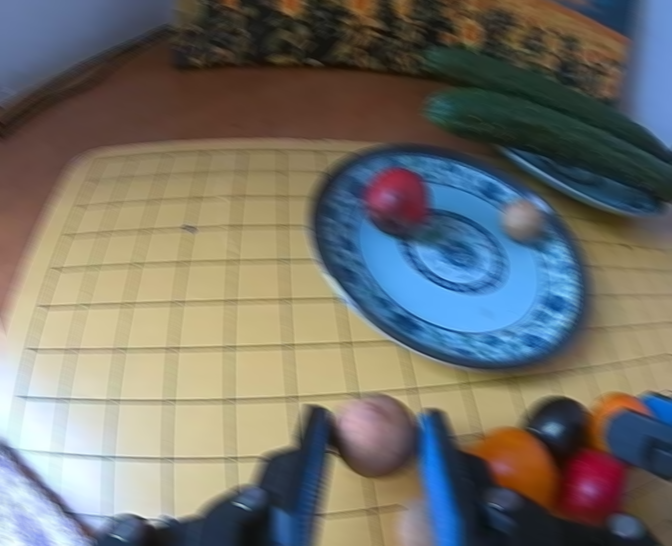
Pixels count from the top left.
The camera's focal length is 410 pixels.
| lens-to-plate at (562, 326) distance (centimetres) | 17.1 |
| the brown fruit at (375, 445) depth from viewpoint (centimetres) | 10.2 |
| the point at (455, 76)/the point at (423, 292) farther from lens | point at (455, 76) |
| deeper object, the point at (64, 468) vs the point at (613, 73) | point at (613, 73) |
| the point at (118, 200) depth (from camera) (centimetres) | 20.3 |
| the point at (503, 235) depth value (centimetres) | 21.6 |
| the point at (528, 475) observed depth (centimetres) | 10.8 |
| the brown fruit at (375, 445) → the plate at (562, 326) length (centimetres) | 12.0 |
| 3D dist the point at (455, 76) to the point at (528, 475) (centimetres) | 29.7 |
